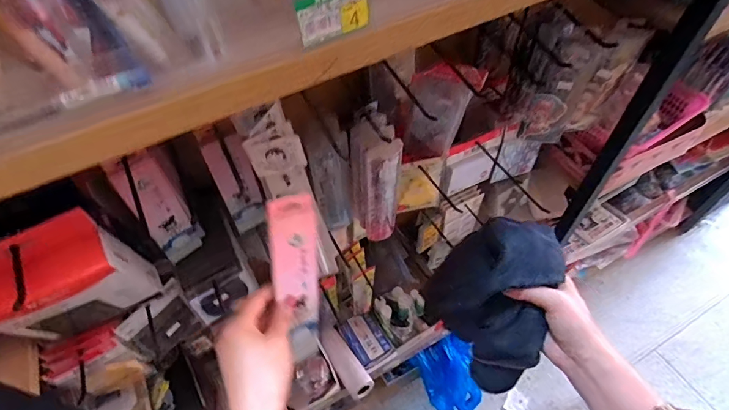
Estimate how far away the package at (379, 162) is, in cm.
53.3
